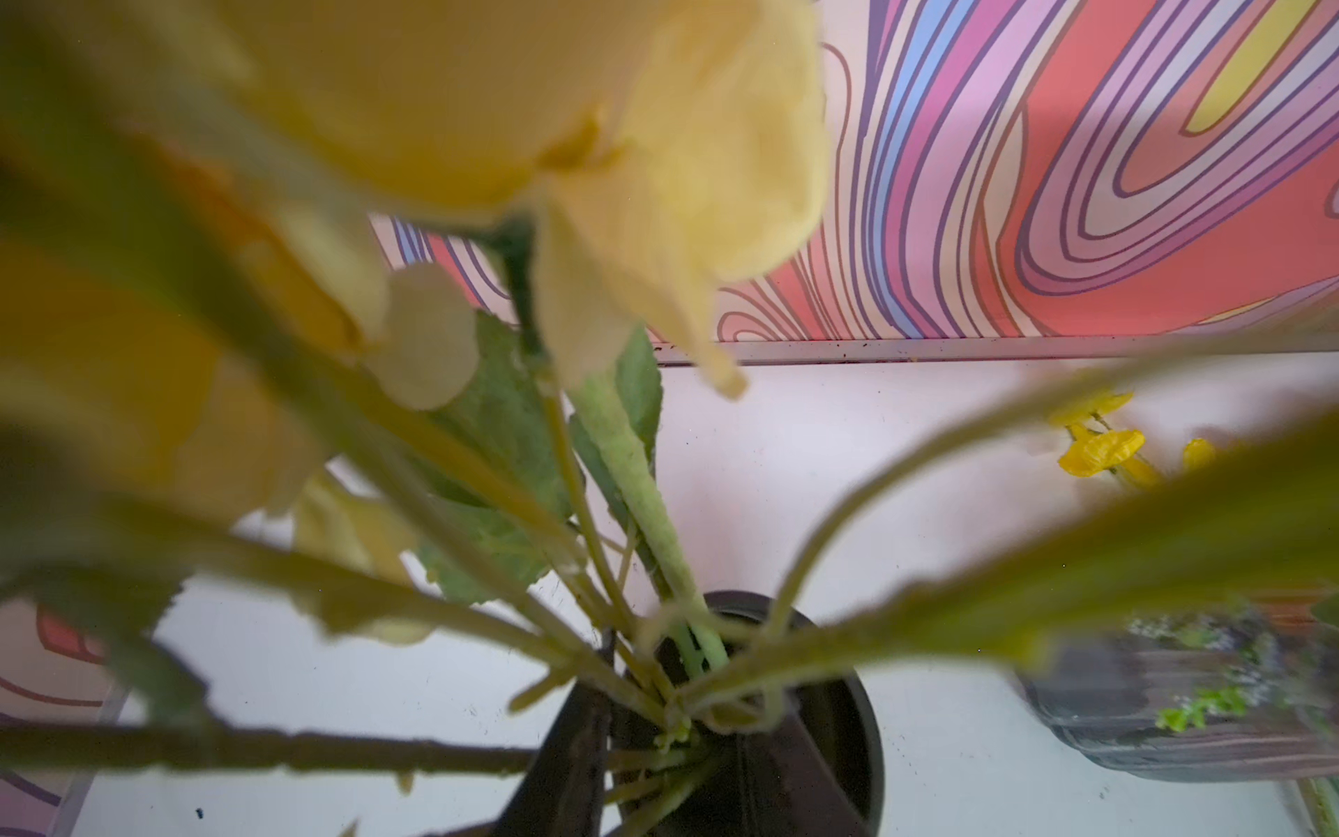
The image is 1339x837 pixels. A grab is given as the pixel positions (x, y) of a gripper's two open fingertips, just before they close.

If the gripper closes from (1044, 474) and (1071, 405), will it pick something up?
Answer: No

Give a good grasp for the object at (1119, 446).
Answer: [[1047, 423], [1144, 478]]

